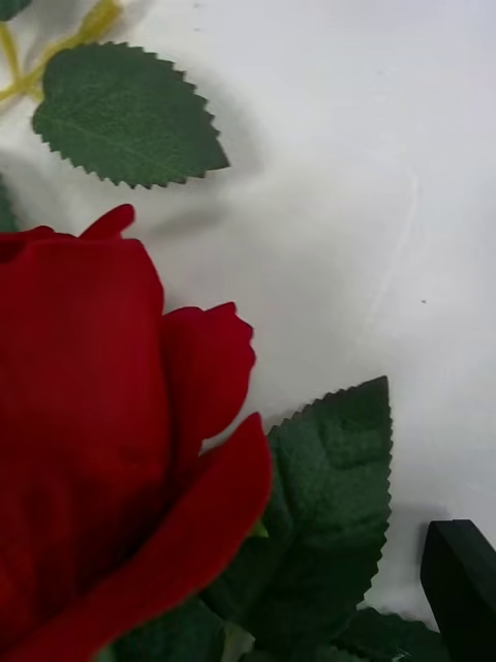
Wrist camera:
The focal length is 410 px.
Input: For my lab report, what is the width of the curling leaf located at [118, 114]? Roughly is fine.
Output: 3 cm
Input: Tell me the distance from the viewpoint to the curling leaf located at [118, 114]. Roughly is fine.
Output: 8 cm
